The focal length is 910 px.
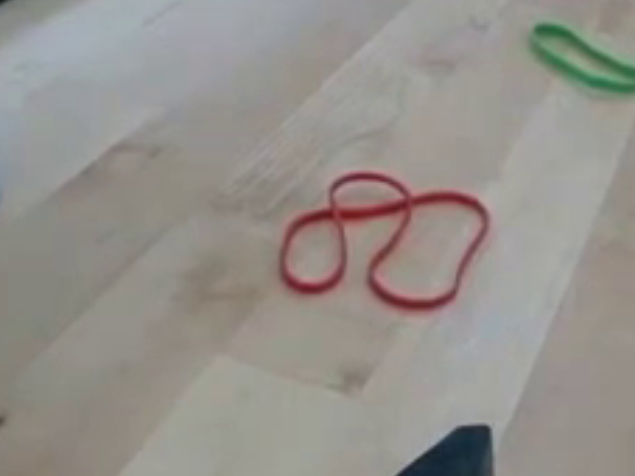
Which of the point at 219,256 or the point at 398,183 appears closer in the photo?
the point at 219,256

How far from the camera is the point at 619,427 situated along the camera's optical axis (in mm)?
269

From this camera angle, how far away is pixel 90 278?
32.7 centimetres

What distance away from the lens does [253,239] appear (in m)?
0.343

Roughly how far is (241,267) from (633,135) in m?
0.192

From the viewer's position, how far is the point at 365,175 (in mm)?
373

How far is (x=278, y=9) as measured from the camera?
1.590 feet

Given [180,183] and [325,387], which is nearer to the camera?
[325,387]

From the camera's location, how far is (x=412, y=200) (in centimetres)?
36.1

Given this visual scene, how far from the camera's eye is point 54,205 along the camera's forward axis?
14.03 inches

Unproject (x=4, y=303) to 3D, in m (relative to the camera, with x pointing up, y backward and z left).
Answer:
(-0.021, -0.317, 0.095)

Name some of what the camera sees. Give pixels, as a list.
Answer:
- red rubber band (373, 208)

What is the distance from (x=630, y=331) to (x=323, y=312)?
10.6 cm

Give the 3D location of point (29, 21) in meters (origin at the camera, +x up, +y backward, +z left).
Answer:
(0.098, -0.464, 0.125)

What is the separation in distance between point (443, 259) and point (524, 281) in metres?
0.031

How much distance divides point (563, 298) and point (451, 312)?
42mm

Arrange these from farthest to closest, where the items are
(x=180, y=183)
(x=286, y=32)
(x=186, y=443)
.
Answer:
(x=286, y=32)
(x=180, y=183)
(x=186, y=443)

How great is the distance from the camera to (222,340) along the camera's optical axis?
30.3cm
